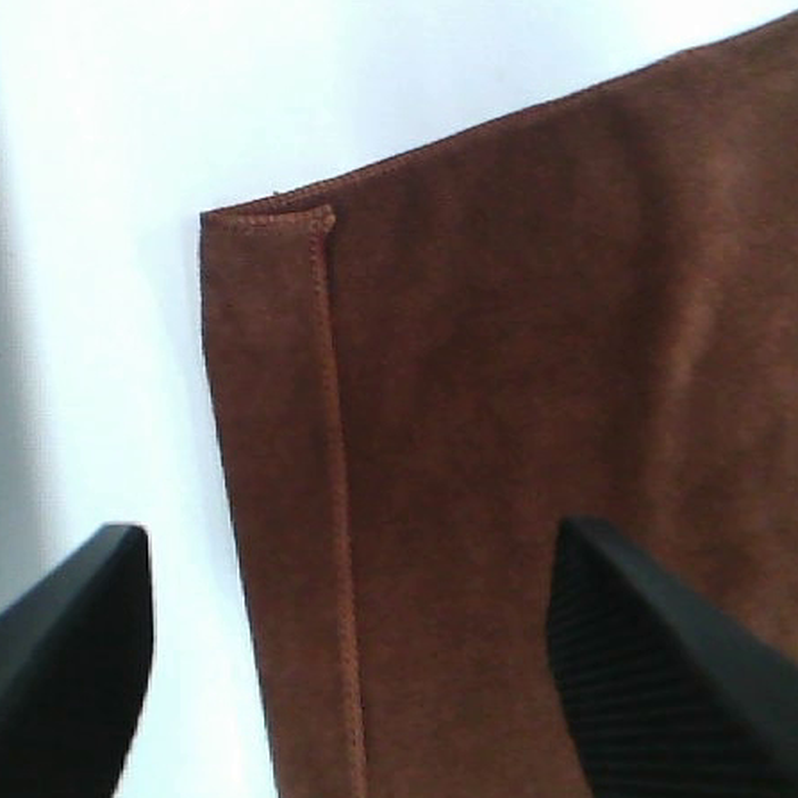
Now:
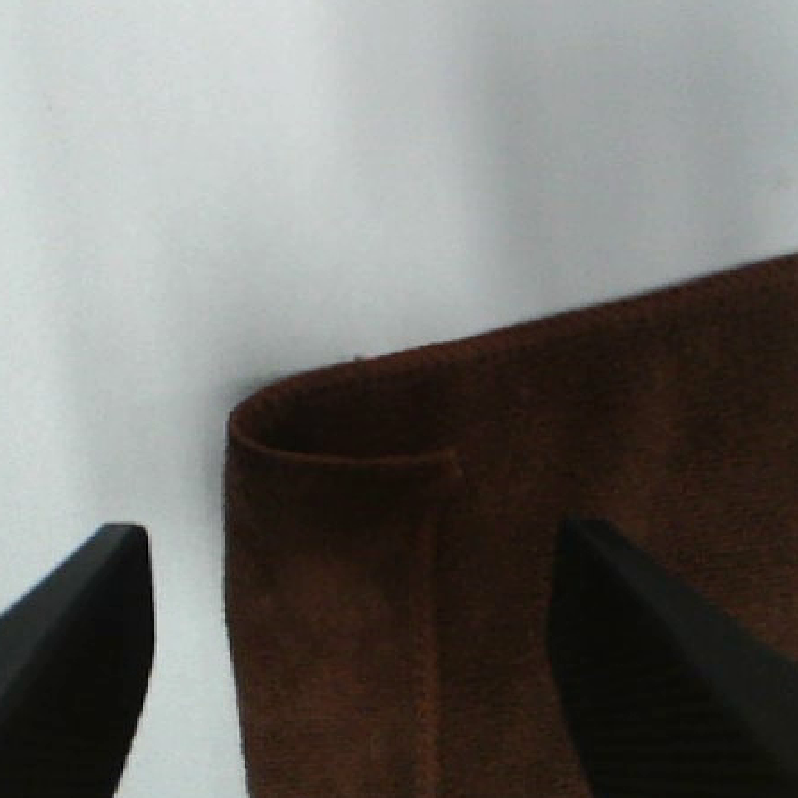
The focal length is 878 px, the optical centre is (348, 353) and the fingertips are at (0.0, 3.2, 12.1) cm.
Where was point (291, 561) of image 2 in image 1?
[240, 295]
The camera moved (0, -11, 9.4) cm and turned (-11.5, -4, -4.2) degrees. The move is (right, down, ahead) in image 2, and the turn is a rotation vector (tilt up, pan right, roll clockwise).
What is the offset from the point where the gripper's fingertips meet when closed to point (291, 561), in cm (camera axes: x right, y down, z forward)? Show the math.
Same point in image 1: (240, 295)
Lens distortion: small
Corrected for the turn = (240, 295) rotated by (11.5, 4, 4.2) degrees = (311, 108)
Parallax in y = 108 - 561 = -453 px
Pixels from centre = 108 - 353 = -245 px
Depth = (focal length * move down - pixels from centre * move ahead) / parallax = (878 * (-11) - (-245) * 9.4) / (-453) = (-9658 - (-2303)) / (-453) = -7355 / (-453) = 16.2 cm
Right of the camera = (x - centre x) * depth / focal length = (291 - 348) * 16.2 / 878 = -1.1 cm
Down from the camera = (y - centre y) * depth / focal length = (561 - 353) * 16.2 / 878 = 3.8 cm
From the fingertips = (right, down, depth) - fingertips = (-1.1, 3.8, 16.2) - (0.0, 3.2, 12.1) = (-1.1, 0.6, 4.1) cm
Between the fingers? no
